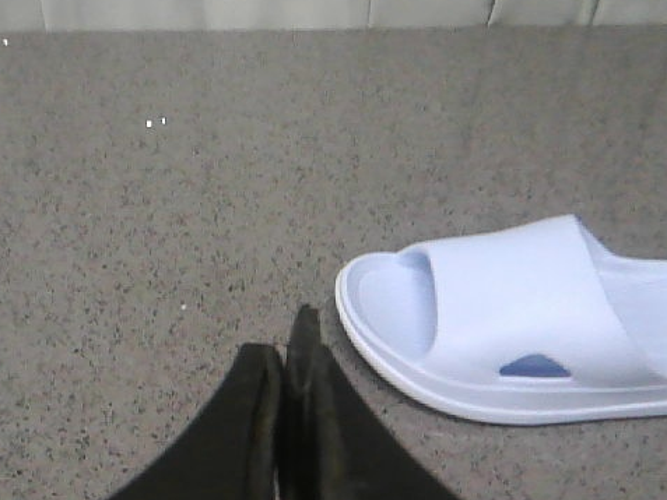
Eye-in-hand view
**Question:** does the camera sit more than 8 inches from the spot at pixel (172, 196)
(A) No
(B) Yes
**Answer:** B

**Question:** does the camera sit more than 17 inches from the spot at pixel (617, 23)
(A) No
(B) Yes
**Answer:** B

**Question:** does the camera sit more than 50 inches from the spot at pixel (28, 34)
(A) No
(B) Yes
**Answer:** A

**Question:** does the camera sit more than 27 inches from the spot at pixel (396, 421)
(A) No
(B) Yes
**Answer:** A

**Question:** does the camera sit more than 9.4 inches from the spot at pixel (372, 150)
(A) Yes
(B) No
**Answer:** A

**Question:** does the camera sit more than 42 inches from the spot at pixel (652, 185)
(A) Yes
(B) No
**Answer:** B

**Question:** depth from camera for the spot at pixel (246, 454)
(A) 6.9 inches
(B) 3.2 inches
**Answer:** B

